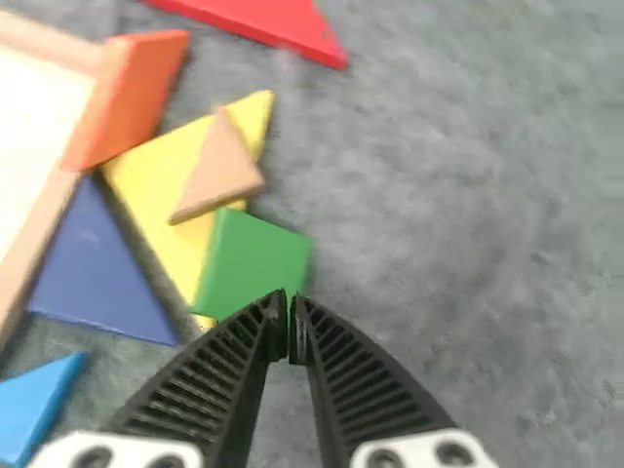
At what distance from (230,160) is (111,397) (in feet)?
0.28

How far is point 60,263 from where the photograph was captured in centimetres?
13.9

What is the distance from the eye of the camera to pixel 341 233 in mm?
165

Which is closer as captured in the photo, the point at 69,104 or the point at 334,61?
the point at 69,104

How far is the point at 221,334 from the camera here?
105 millimetres

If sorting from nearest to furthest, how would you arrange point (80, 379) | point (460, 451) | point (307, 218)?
point (460, 451) → point (80, 379) → point (307, 218)

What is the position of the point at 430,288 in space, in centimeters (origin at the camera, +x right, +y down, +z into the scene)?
(4.6, 2.2, 16.4)

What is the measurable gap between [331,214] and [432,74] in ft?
0.26

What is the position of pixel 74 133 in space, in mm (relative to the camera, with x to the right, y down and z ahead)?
(-78, -32, 149)

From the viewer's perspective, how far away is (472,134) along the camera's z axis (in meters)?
0.19

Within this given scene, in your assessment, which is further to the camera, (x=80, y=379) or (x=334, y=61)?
(x=334, y=61)

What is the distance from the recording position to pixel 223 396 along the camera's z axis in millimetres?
90

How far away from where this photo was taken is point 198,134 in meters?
0.16

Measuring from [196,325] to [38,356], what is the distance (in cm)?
4.8

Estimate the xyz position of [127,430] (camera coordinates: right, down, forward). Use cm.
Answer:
(-3.2, 3.6, 7.9)

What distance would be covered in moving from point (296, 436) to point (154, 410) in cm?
7.2

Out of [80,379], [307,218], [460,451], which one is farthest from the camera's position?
[307,218]

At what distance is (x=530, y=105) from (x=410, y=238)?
0.09 metres

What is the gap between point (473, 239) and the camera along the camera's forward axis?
0.565 feet

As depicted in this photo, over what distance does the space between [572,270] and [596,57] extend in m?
0.11

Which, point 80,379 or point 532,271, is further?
point 532,271

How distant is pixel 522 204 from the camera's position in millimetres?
181

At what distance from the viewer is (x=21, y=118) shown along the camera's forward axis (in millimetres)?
152
